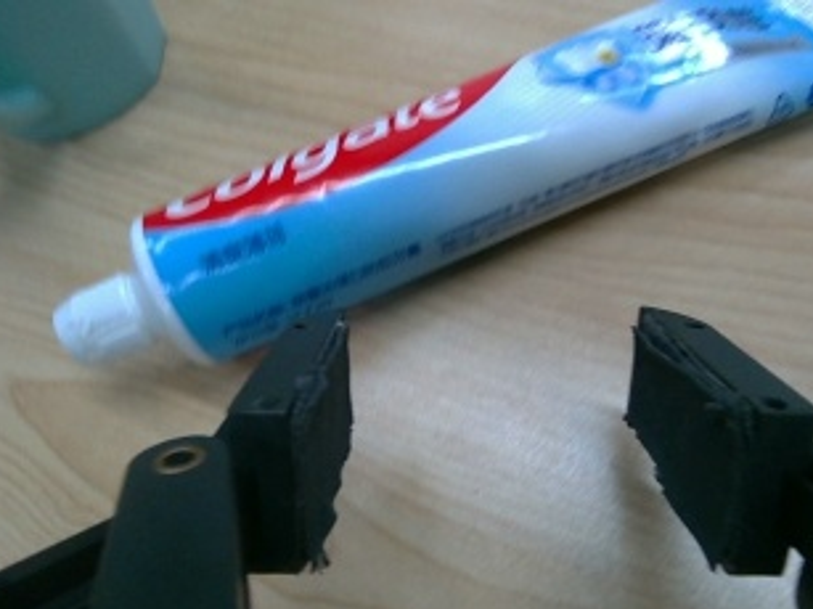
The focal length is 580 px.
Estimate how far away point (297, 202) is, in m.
0.121
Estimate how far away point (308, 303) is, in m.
0.127
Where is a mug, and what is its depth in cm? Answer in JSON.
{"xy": [30, 70], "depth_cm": 17.5}
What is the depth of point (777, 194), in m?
0.143
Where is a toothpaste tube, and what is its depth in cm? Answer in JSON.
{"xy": [342, 218], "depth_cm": 12.2}
